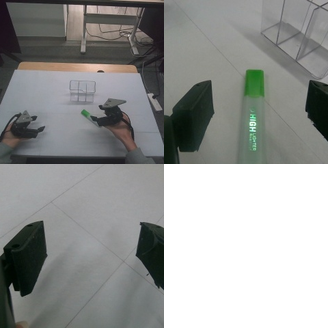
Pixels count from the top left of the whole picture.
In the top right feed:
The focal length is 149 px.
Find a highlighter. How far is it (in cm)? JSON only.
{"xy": [252, 113], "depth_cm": 16.0}
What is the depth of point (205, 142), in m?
0.157
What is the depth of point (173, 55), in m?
0.230
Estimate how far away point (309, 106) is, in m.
0.092
